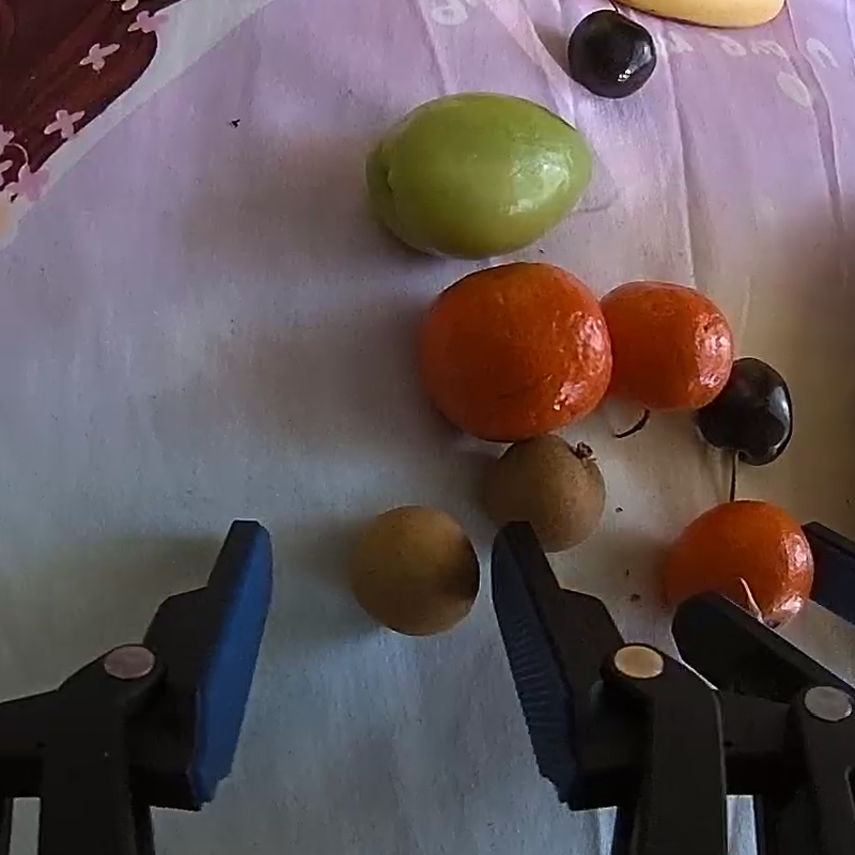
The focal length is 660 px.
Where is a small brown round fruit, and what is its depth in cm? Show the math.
Location: (417, 565)
Endpoints: (351, 570), (479, 570)
Size in the image = 479 - 351 = 128 px
Real size ≈ 2.5 cm
Depth = focal length × real size / size in the image = 660 × 2.5 / 128 = 12.9 cm
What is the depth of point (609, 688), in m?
0.07
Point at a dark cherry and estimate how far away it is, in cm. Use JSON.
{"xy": [612, 55], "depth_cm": 17.2}
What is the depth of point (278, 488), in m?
0.14
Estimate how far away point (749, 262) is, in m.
0.18
